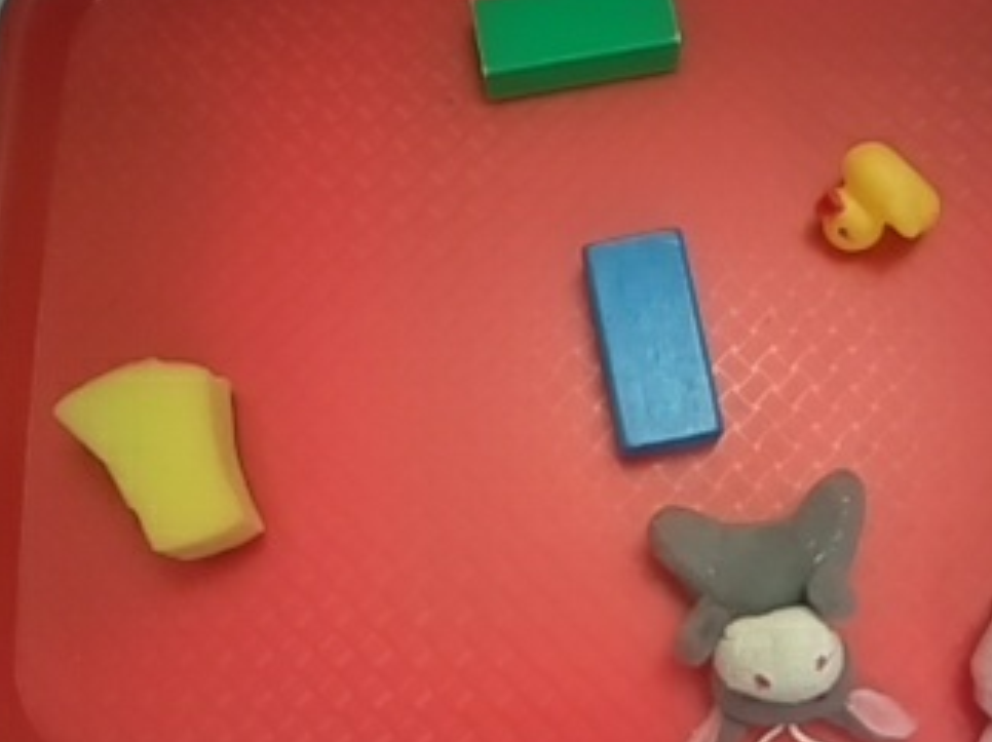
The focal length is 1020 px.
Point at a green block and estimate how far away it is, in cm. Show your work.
Location: (577, 29)
Endpoints: (475, 49), (676, 15)
Size in pixels = √((676 − 475)² + (49 − 15)²) = 204 px
Actual size ≈ 6.5 cm
Distance from the camera = focal length × actual size / size in pixels = 1020 × 6.5 / 204 = 32.5 cm
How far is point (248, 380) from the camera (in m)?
0.319
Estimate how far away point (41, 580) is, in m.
0.311
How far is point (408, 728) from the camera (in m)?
0.309
